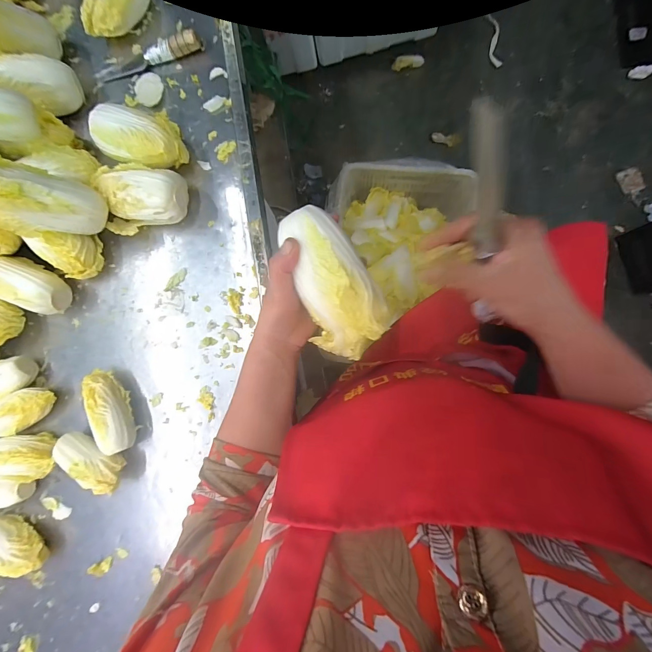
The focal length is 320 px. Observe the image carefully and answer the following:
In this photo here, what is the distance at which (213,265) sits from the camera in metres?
0.498

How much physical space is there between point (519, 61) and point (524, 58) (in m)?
0.015

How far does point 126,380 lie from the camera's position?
0.508 metres

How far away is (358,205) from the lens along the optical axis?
3.506 feet

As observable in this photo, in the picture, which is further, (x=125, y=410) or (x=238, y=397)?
(x=125, y=410)

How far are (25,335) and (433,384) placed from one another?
643 mm

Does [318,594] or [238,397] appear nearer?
[318,594]

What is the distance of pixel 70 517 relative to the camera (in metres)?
0.502

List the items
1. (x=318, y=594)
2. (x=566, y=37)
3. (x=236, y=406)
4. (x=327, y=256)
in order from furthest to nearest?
(x=566, y=37)
(x=236, y=406)
(x=327, y=256)
(x=318, y=594)

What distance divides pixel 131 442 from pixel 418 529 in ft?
1.518

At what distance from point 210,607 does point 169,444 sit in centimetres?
35.8

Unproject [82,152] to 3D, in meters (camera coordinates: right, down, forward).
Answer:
(-0.364, -0.259, 0.484)

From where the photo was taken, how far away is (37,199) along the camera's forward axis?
41.8 cm

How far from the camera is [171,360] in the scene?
1.648 feet

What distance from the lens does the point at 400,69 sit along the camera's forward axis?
4.313 ft

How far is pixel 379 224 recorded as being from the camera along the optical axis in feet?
3.340

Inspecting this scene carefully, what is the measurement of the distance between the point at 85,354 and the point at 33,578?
346 mm

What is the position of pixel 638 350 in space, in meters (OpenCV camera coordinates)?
(1.209, 0.095, 1.256)

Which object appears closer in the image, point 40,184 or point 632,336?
point 40,184

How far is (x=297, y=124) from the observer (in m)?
1.259

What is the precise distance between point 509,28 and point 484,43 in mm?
87

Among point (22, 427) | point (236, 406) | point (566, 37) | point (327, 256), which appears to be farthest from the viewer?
point (566, 37)

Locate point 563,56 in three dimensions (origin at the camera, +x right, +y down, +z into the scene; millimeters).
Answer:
(872, -989, 1190)
